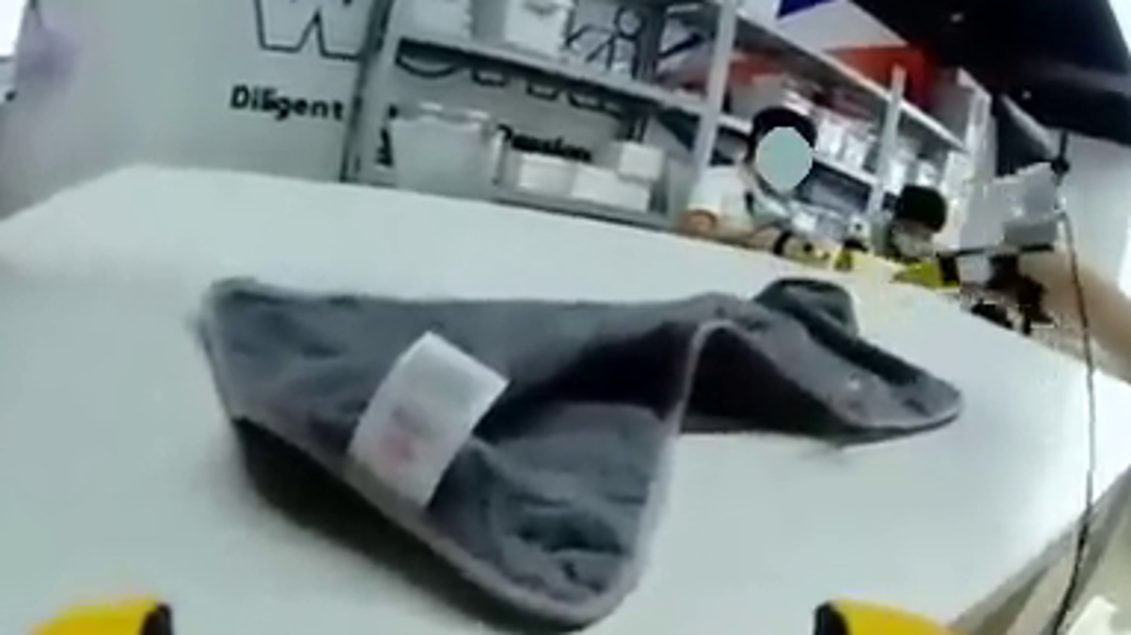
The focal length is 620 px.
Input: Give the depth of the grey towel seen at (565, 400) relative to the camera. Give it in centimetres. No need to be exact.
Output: About 31 cm
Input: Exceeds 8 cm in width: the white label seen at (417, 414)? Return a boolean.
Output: False
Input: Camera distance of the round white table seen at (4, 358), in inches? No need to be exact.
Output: About 9 in
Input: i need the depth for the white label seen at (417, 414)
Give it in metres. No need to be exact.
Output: About 0.17 m
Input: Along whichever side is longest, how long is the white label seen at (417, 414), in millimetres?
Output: About 46 mm
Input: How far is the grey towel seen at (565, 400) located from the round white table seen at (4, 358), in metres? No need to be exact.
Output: About 0.30 m
